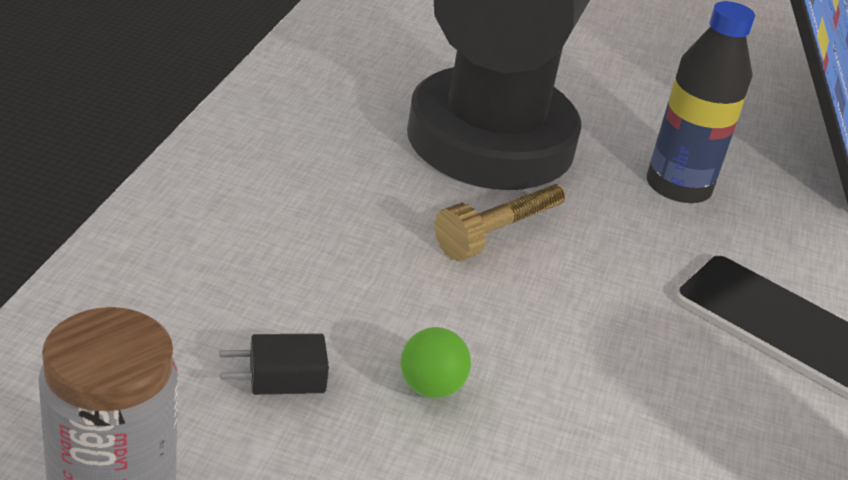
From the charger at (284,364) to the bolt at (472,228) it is 18.3cm.
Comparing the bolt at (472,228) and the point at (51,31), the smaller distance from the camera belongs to the bolt at (472,228).
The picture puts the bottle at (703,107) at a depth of 90.4cm.
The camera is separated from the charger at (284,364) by 71.9cm.
